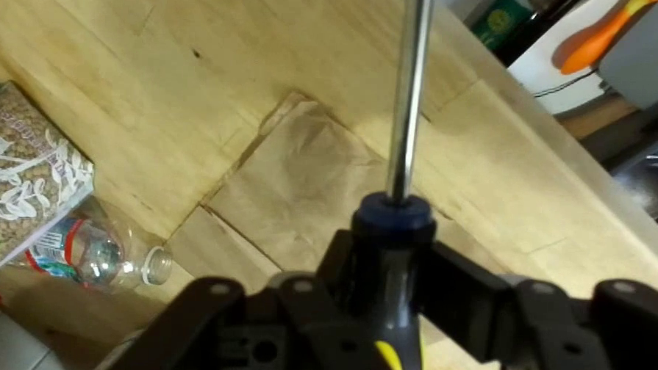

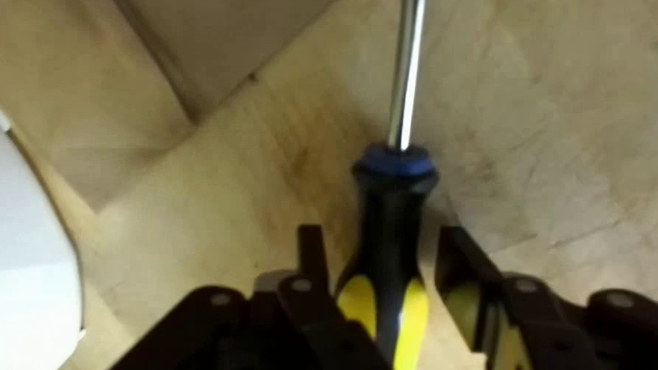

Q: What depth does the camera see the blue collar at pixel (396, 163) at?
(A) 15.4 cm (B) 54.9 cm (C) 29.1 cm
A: A
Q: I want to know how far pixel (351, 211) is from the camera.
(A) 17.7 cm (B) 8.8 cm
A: A
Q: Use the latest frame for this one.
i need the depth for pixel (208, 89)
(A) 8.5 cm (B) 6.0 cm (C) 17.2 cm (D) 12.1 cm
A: C
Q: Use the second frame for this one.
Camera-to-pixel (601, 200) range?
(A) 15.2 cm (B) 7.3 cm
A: A
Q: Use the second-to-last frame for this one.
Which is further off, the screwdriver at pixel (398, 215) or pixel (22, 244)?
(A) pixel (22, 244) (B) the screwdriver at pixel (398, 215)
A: A
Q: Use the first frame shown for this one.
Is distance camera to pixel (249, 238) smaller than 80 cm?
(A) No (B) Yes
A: B
